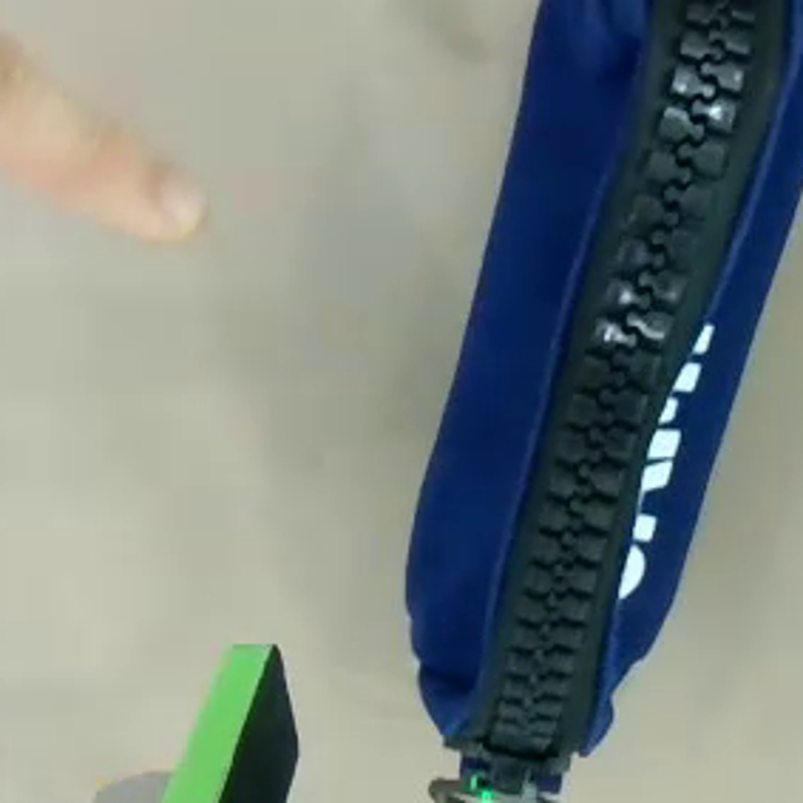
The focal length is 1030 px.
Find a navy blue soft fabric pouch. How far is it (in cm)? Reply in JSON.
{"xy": [693, 43], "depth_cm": 18.1}
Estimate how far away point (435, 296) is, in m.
0.290
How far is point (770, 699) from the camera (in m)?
0.329
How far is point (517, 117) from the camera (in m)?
0.261
